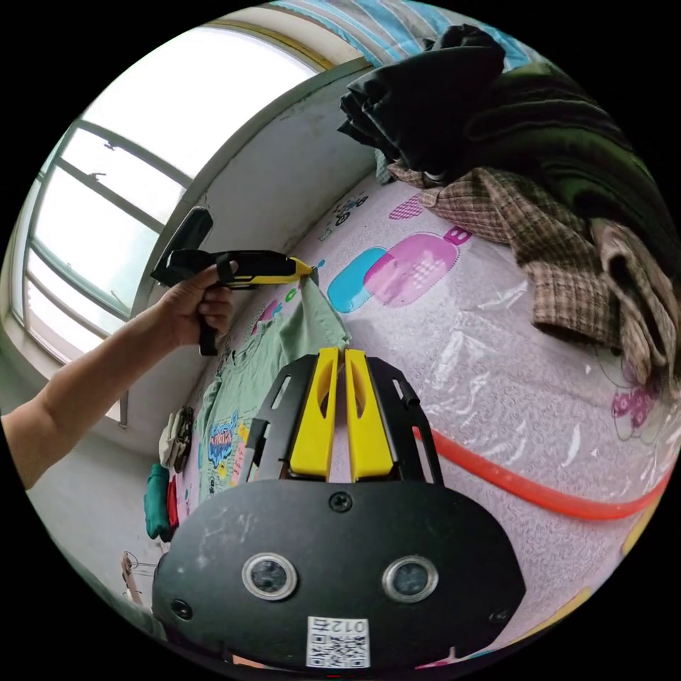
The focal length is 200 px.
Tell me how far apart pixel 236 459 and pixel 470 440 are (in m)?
0.472

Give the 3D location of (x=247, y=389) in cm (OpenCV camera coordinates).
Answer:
(-25.0, 10.9, 48.9)

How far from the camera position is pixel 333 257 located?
18.94 inches

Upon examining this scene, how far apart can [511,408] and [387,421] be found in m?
0.150

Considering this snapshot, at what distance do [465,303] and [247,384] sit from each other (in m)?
0.520

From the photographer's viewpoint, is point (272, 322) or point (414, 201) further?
point (272, 322)

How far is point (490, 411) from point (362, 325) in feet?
0.694

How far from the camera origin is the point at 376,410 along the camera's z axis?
7.8cm

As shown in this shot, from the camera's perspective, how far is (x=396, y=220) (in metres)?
0.377

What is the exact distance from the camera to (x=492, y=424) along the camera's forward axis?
0.141 m

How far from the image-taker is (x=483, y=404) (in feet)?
0.507

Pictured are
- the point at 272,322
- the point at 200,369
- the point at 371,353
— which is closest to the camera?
the point at 371,353

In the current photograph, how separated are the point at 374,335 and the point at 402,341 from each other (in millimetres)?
48

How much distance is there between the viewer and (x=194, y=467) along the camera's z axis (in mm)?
606

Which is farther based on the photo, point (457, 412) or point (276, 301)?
point (276, 301)

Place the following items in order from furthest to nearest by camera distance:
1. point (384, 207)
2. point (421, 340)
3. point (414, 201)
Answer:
point (384, 207) → point (414, 201) → point (421, 340)

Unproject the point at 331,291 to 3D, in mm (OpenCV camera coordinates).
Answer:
(-21, -119, 412)

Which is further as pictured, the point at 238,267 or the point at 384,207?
the point at 384,207

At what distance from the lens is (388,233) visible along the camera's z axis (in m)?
0.374

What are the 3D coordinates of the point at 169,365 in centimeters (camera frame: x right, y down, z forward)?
(-101.5, 10.6, 91.5)

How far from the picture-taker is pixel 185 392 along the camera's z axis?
108.6cm

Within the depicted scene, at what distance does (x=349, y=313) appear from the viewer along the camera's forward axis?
341 millimetres

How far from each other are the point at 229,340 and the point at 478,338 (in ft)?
3.078
